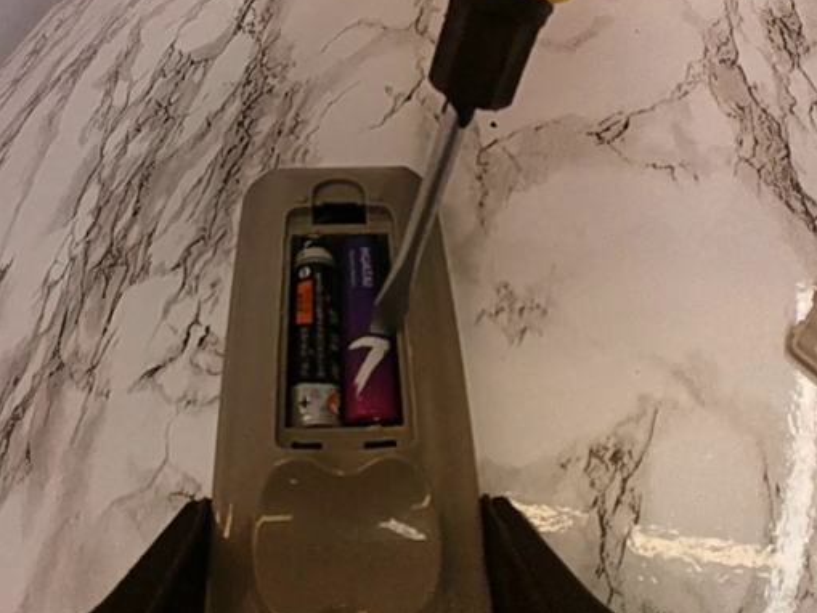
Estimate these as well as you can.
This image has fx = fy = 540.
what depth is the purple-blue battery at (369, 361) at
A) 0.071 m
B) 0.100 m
B

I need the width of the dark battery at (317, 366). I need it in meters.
0.010 m

